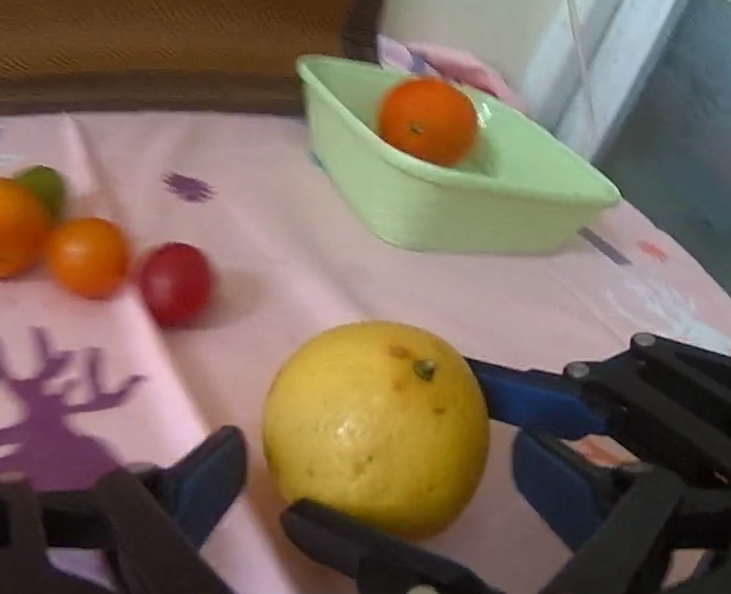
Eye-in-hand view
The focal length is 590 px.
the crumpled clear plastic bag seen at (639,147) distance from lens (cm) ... No crumpled clear plastic bag in this image
Euclidean the green basket seen at (477,214)–the spot at pixel (473,291) (cm) ... 3.9
extra depth of the spot at pixel (490,23) over the spot at pixel (703,485) (cm) ... 46.9
the spot at pixel (470,43) camera depth (cm) ... 59.8
Euclidean the spot at pixel (218,390)–the large yellow citrus fruit seen at (378,426) (cm) ... 8.7
orange pixel ... (427,121)
